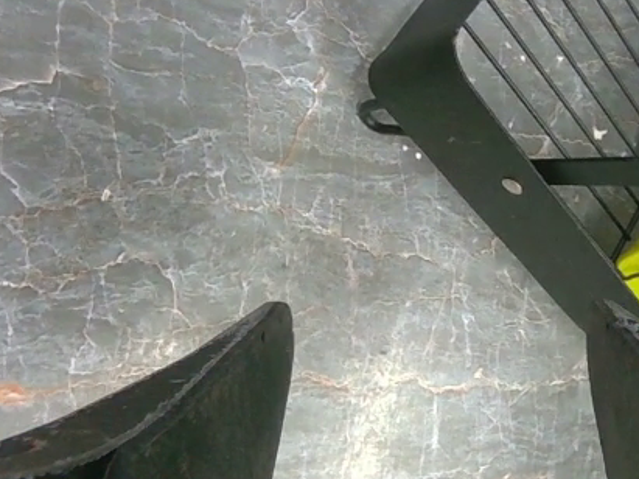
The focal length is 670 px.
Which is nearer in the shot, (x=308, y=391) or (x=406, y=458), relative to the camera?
(x=308, y=391)

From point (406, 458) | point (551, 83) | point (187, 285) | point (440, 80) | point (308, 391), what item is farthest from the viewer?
point (551, 83)

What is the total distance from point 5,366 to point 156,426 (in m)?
0.15

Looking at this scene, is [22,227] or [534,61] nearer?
[22,227]

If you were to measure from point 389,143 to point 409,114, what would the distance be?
0.096ft

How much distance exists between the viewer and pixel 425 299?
0.28m

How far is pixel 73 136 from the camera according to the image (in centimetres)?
22.0

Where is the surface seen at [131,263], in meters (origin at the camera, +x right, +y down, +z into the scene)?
(-0.058, 0.008, 0.229)

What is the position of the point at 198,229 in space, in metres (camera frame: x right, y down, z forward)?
(-0.039, -0.003, 0.239)

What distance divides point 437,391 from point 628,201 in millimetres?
156

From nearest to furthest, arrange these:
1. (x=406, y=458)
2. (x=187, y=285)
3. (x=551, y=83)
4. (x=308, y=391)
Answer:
(x=187, y=285) < (x=308, y=391) < (x=406, y=458) < (x=551, y=83)

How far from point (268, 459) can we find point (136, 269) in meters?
0.11

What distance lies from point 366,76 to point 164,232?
0.10m

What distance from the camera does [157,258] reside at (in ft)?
0.77

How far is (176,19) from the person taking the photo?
0.23 m

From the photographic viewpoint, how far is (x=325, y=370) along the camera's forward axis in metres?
0.26

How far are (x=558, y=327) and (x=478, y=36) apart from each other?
14.8cm

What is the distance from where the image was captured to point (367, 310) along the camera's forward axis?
271 millimetres

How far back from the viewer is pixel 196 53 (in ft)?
0.77

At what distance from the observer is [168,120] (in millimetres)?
232

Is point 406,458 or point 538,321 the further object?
point 538,321

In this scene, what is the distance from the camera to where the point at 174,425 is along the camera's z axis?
0.290 feet

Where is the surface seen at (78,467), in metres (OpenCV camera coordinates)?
(-0.023, 0.022, 0.071)
